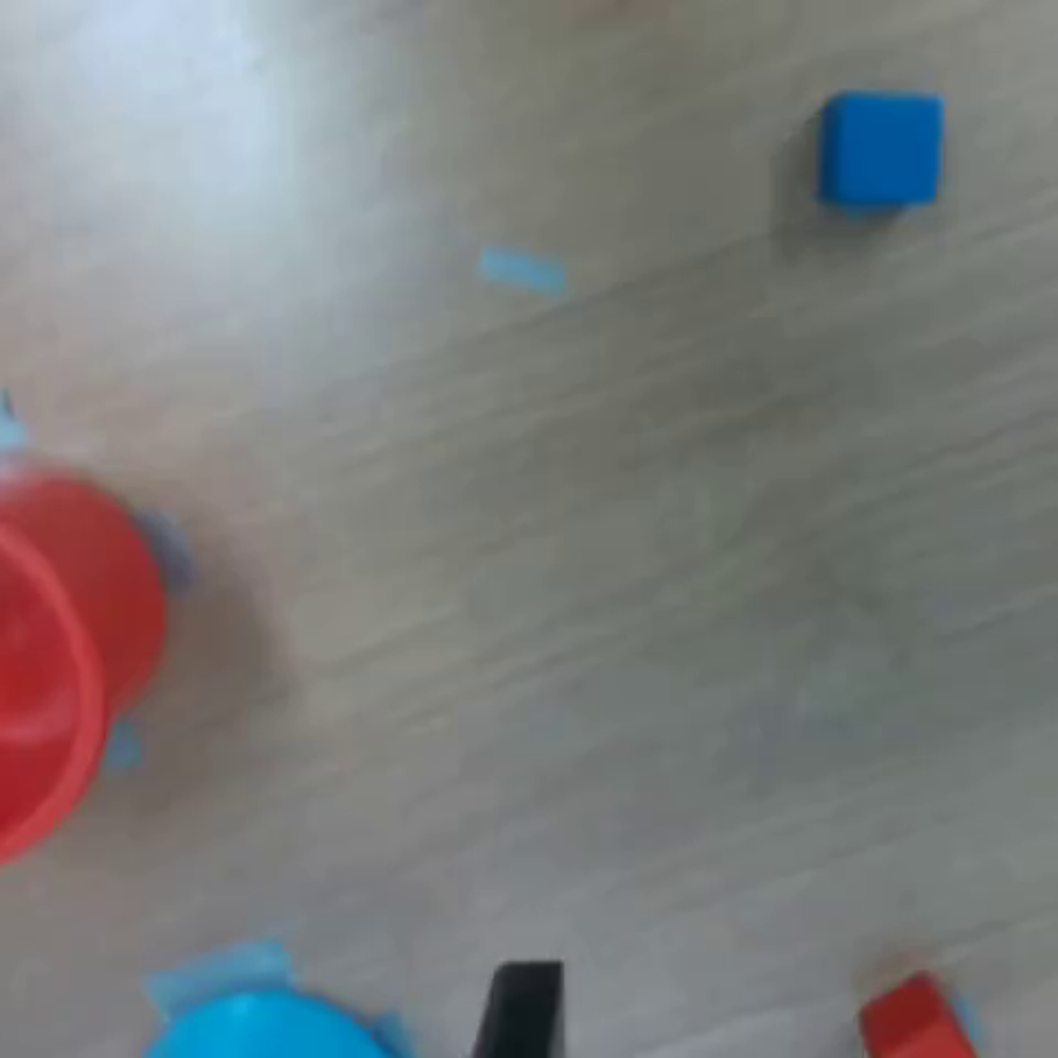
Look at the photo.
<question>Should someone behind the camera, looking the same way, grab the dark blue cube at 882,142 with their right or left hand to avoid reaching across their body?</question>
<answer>right</answer>
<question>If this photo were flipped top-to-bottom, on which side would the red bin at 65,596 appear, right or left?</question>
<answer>left</answer>
